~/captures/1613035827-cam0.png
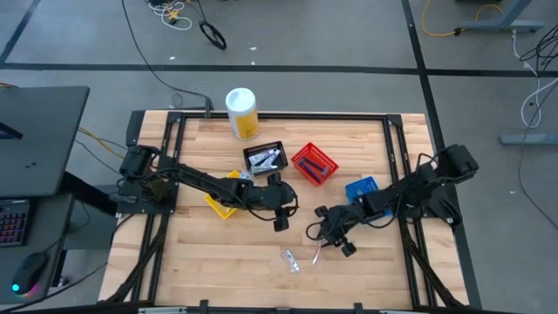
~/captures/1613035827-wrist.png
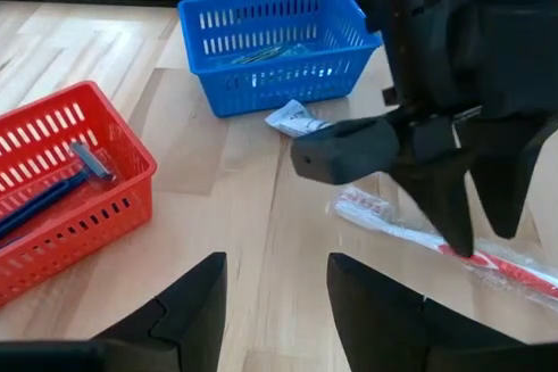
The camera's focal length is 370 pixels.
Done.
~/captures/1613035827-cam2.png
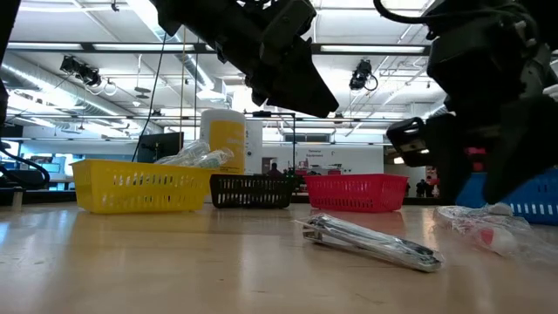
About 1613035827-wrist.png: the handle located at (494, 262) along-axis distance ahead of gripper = 0.110 metres
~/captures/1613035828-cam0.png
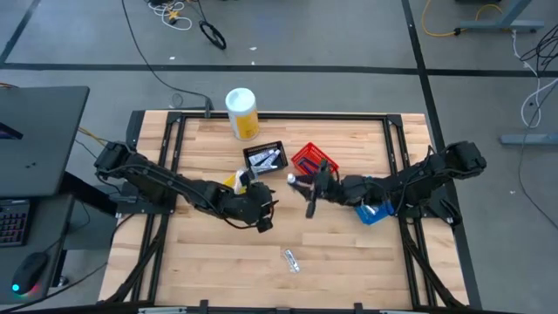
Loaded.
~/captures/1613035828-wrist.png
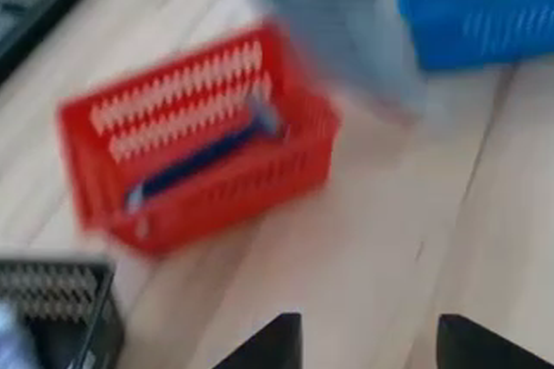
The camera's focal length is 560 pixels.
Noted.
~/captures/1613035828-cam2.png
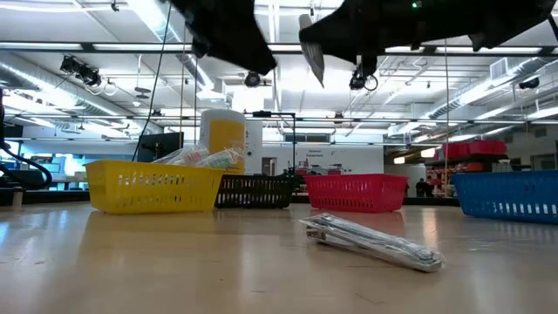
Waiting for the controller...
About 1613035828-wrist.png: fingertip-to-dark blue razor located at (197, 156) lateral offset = Left: 0.093 metres
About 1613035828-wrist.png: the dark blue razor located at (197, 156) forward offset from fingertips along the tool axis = 0.268 metres
